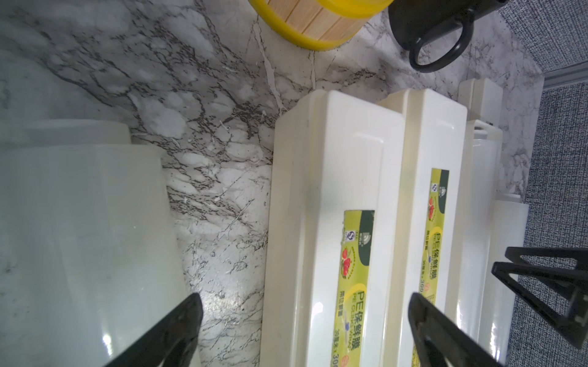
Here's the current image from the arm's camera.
vertical aim offset for the black handled cup at (421, 19), gripper frame	up: 14.2 cm
vertical aim offset for the label at (358, 222), gripper frame	up: 0.4 cm
vertical aim offset for the long cream-white plastic dispenser at (340, 136), gripper frame	up: 5.7 cm
the long cream-white plastic dispenser at (340, 136) approach-axis distance ahead of gripper	6.5 cm
the black handled cup at (421, 19) left/right of gripper	right
